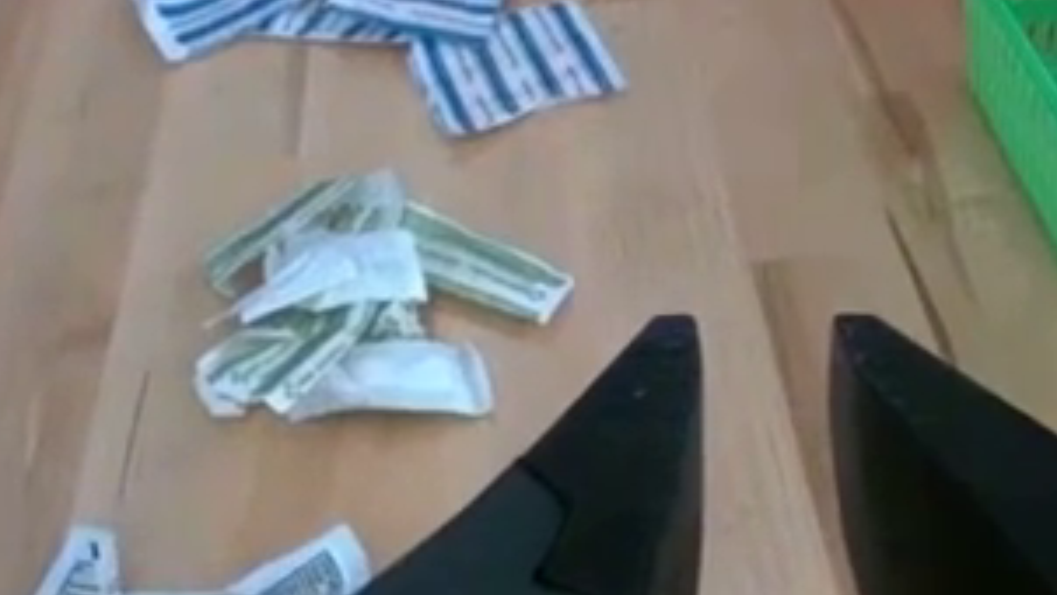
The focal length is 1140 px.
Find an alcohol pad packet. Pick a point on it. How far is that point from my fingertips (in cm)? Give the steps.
Where the fingertips would meet: pixel (793, 372), depth ≈ 10.9 cm
Alcohol pad packet: pixel (540, 64), depth ≈ 38.4 cm
Forward = object depth - fingertip depth = 38.4 - 10.9 = 27.5 cm
Right of the fingertips ≈ -5.8 cm
Down from the fingertips ≈ -5.7 cm
Distance = √(forward² + right² + down²) = √(27.5² + (-5.8)² + (-5.7)²) = 28.7 cm
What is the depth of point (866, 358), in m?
0.094
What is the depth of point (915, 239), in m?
0.331
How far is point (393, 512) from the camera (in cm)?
27.2
